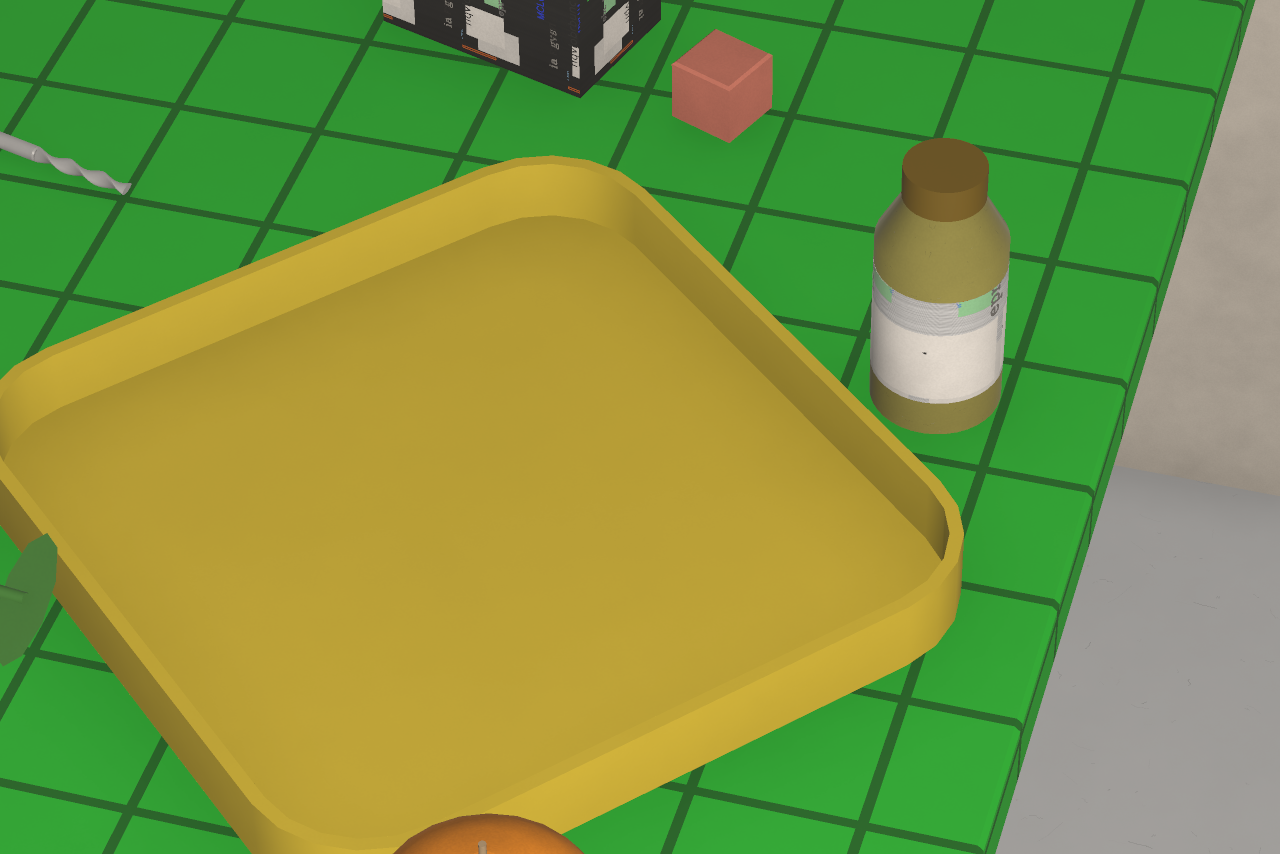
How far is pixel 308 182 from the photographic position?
1.625 meters

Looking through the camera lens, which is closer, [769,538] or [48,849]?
[48,849]

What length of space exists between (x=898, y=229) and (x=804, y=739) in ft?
0.613

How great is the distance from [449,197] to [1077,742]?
786 millimetres

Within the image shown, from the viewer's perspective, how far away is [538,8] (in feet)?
5.384

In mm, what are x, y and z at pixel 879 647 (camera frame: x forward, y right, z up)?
(1418, 80, -74)

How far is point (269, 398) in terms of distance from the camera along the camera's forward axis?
1.531 meters

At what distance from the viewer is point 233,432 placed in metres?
1.518

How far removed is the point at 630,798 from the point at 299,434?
0.211m

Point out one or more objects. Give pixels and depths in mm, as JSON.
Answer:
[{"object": "bottle", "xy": [939, 293], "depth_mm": 1471}]

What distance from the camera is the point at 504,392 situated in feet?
5.025

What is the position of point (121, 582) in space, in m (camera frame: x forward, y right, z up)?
(1.463, -0.179, -0.054)

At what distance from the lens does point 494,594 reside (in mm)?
1457

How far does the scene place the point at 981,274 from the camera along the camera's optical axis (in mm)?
1470

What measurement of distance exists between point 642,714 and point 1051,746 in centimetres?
87.1

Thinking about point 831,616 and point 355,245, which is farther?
point 355,245

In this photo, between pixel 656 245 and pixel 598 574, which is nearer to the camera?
pixel 598 574

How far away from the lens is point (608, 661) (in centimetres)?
143.3
